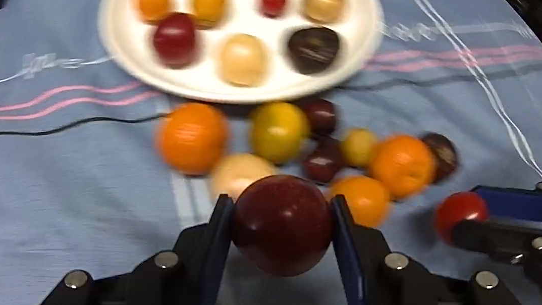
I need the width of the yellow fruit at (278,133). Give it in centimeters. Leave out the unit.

3.7

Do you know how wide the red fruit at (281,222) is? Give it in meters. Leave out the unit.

0.036

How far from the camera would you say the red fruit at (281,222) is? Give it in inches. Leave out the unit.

3.8

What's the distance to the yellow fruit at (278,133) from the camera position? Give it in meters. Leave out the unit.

0.193

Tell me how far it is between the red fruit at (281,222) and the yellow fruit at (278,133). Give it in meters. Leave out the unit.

0.100

